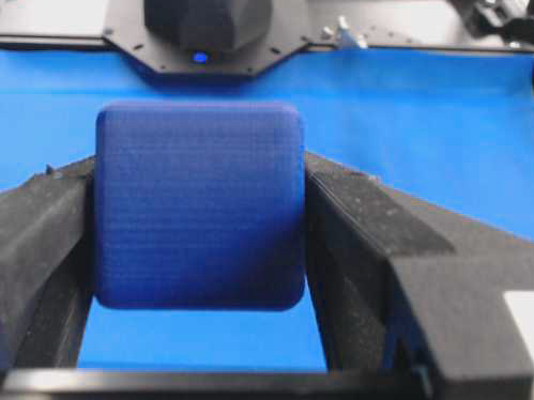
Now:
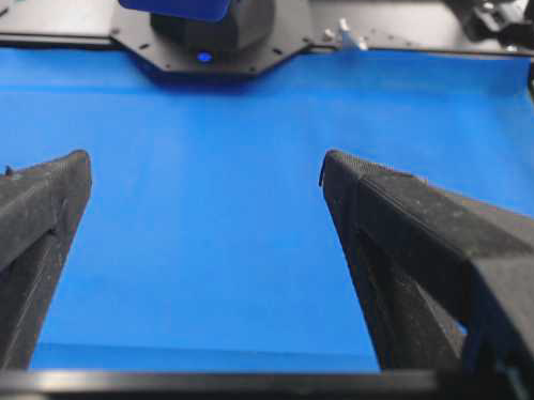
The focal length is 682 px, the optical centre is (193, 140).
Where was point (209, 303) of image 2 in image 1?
[207, 314]
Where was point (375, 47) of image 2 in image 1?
[375, 45]
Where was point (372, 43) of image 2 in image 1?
[372, 40]
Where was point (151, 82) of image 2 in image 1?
[145, 84]
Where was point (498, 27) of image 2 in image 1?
[500, 22]
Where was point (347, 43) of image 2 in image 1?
[346, 41]
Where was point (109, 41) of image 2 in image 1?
[102, 41]
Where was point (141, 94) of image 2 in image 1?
[136, 96]
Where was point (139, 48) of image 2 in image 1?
[133, 49]
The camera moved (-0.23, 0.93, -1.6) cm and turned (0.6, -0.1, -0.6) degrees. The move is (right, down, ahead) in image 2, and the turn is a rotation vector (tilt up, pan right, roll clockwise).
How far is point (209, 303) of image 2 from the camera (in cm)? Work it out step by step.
Match in image 1: (207, 314)
Lens distortion: small
Corrected for the turn = (207, 314) rotated by (-0.6, 0.1, 0.6) degrees = (206, 322)
Shift in y = 322 - 303 = 19 px
Pixels from centre = 322 - 140 = 182 px
Depth = (focal length × move down - pixels from centre × move ahead) / shift = (682 × 0.93 - 182 × (-1.6)) / 19 = (634.26 - (-291.2)) / 19 = 925.46 / 19 = 48.7 cm
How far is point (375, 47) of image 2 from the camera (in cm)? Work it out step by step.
Match in image 1: (375, 45)
Lens distortion: small
Corrected for the turn = (375, 45) rotated by (-0.6, 0.1, 0.6) degrees = (377, 54)
Shift in y = 54 - 47 = 7 px, too small to triangulate
Depth ≈ 69.5 cm
